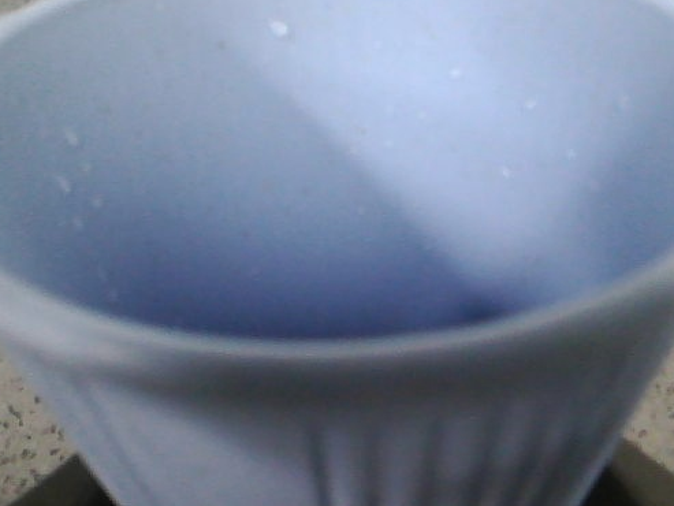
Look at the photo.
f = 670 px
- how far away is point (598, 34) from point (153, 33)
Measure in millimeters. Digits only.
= 57
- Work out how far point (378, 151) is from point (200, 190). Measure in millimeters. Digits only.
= 29
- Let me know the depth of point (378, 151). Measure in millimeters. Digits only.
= 110
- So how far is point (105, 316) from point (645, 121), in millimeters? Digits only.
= 73
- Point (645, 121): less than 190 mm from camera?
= Yes.
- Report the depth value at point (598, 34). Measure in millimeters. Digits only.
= 82
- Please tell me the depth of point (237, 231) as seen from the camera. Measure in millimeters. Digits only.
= 111
